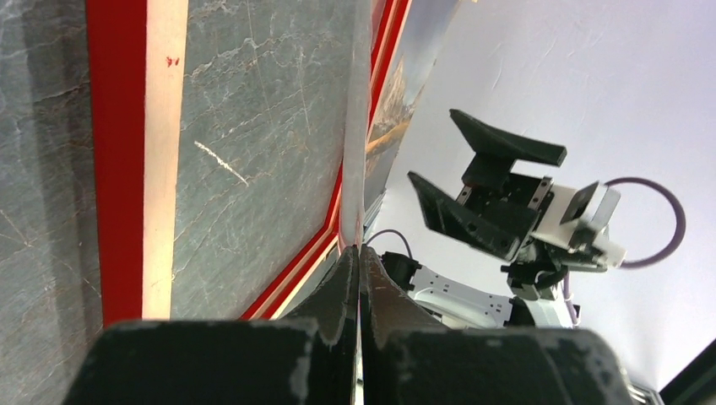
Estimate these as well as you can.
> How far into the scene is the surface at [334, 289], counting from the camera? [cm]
9.4 centimetres.
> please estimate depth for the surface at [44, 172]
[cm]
10.9 centimetres.
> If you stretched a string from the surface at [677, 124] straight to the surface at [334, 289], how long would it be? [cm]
97.3 centimetres.
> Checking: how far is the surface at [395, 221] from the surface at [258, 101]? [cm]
88.7 centimetres.
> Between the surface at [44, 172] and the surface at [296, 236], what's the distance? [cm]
28.0 centimetres.
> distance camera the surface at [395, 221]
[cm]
107.7 centimetres.
